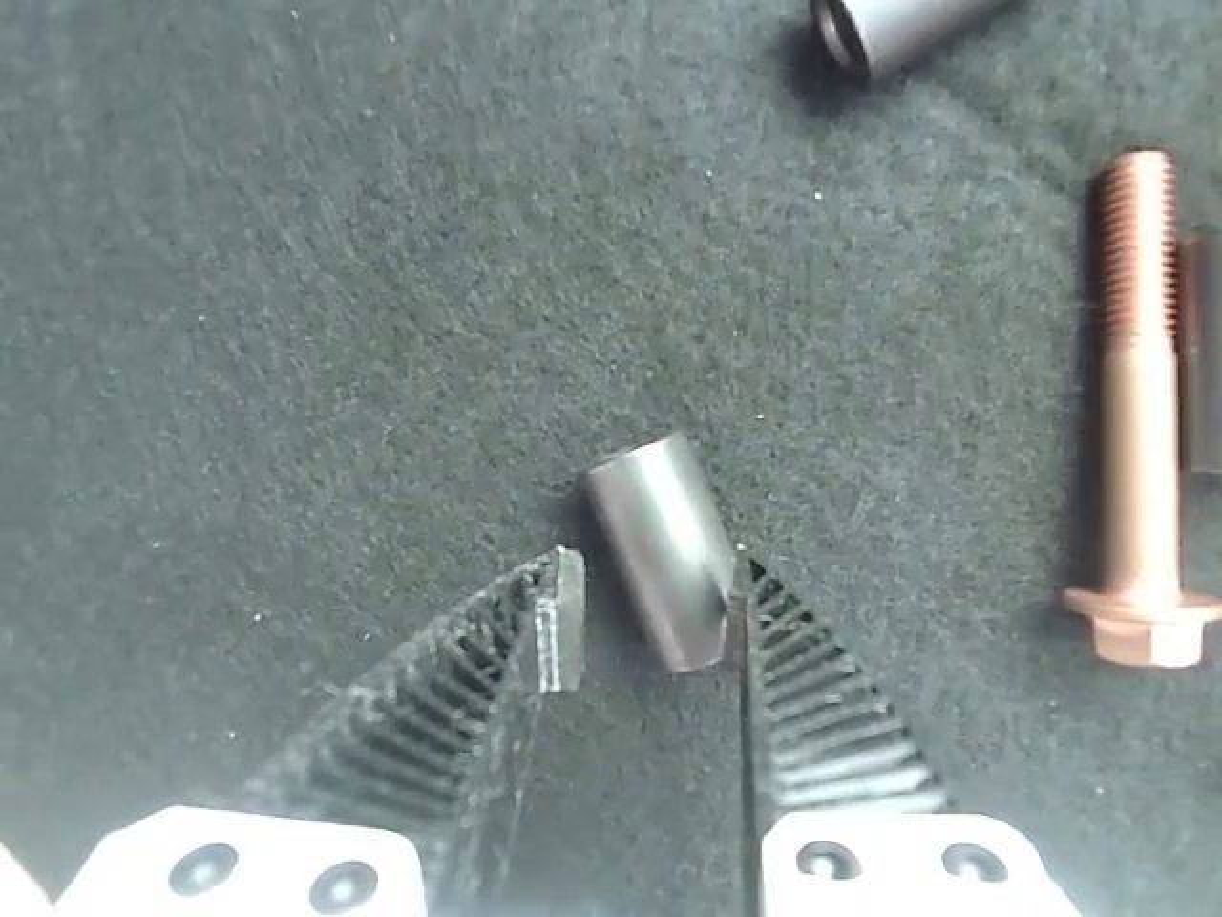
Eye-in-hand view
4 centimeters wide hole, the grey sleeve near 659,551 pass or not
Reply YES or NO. YES
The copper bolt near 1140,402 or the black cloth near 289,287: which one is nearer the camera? copper bolt
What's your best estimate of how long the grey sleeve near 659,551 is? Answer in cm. 3.7
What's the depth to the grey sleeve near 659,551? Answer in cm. 14.0
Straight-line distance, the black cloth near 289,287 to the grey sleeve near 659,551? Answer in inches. 3.5
